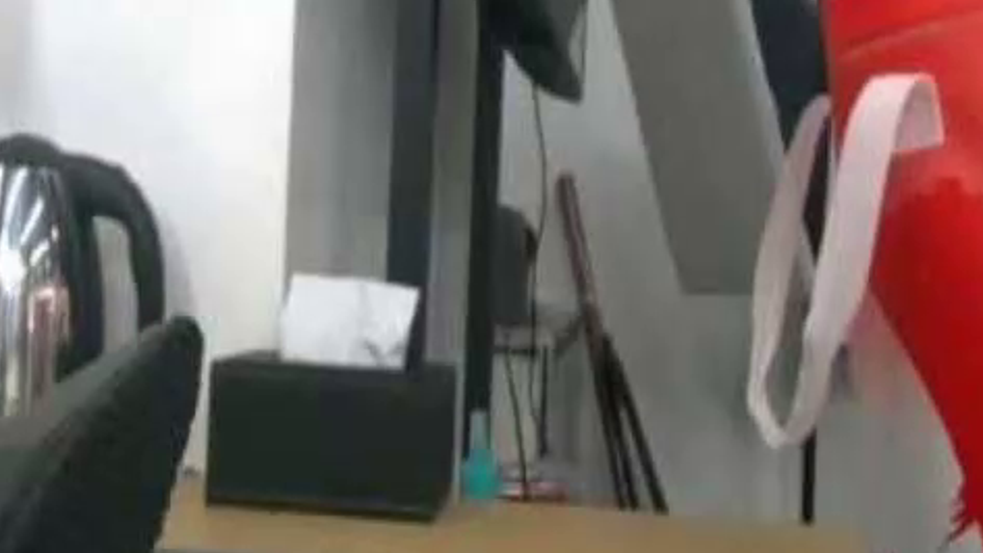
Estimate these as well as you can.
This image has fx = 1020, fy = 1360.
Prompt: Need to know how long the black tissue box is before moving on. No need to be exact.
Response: 21 cm

